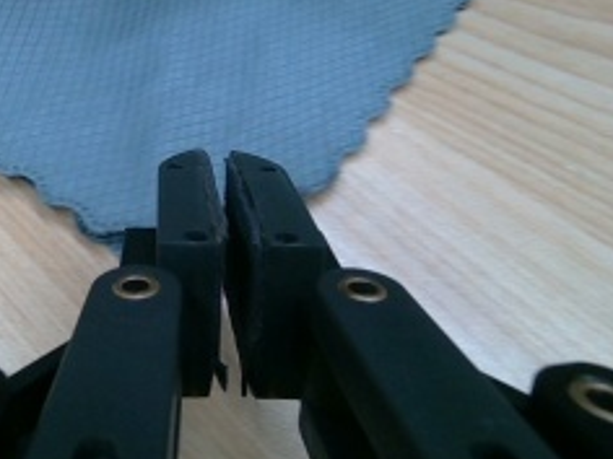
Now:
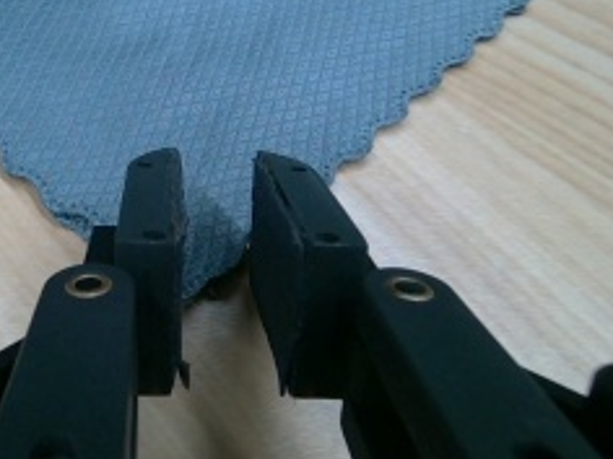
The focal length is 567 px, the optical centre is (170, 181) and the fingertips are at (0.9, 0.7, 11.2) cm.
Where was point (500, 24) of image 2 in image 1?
[451, 20]
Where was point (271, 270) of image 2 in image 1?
[230, 267]
